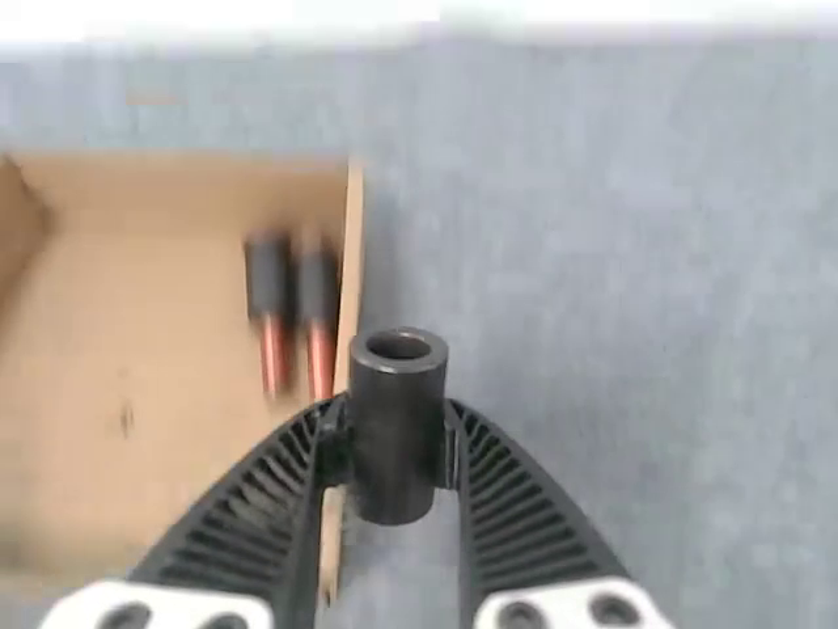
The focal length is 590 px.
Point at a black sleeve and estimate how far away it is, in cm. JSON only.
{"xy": [397, 393], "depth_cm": 11.2}
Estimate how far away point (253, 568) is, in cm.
8.4
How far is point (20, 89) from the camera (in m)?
0.37
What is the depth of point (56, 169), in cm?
27.6
